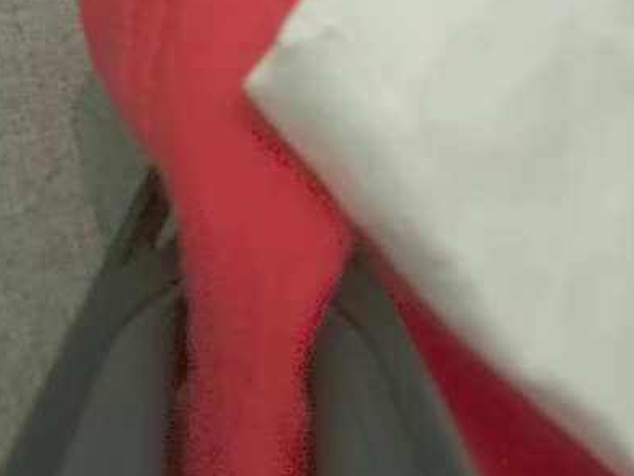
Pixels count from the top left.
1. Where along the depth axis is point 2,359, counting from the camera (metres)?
0.101 metres
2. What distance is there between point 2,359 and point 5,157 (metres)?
0.029 metres
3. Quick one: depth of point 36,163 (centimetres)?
11.2 centimetres
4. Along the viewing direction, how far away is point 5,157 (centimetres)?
11.1 centimetres
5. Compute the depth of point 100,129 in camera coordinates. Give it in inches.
4.6 inches
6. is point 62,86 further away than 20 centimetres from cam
no
